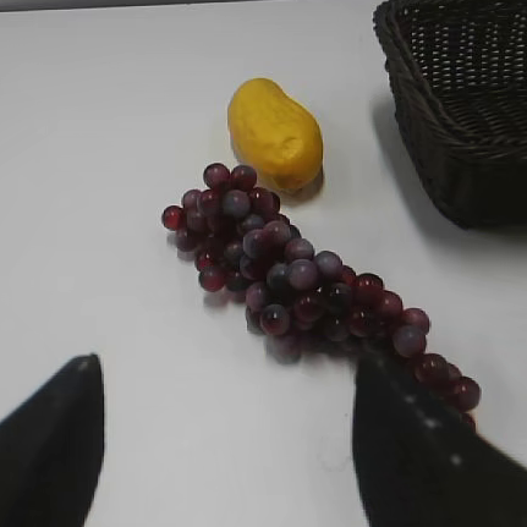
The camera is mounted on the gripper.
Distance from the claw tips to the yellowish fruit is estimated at 352mm.
